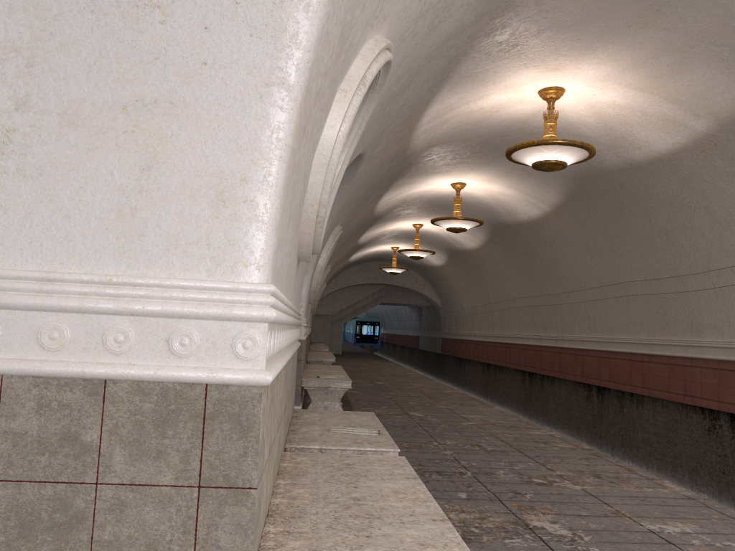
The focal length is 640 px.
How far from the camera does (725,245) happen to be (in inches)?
321

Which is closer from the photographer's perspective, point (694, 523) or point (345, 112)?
point (345, 112)

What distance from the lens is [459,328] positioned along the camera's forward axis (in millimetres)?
23963

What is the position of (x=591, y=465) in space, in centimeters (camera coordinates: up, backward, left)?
(-173, -579, -204)

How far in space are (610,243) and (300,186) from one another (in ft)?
31.3

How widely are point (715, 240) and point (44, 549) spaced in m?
8.65

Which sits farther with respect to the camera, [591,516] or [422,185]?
[422,185]

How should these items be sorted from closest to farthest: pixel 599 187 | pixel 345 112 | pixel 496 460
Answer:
pixel 345 112 < pixel 496 460 < pixel 599 187

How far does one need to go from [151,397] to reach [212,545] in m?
0.40

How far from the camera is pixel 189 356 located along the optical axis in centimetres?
162

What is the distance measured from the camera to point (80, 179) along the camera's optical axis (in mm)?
1636

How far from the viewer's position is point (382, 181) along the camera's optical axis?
957cm

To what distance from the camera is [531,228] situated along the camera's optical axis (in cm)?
1328

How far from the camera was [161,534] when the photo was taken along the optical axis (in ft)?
5.18

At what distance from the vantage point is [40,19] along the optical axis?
1614 mm

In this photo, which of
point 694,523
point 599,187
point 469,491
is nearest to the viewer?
point 694,523

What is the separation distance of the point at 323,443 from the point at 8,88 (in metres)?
2.39

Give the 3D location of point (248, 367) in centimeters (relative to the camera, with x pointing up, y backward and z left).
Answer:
(-24, -163, 30)

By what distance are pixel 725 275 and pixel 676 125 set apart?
229 centimetres

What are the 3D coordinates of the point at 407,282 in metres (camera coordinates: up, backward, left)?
(-0.28, -26.52, -1.66)

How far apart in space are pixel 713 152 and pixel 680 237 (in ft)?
6.21

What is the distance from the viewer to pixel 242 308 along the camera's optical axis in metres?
1.63
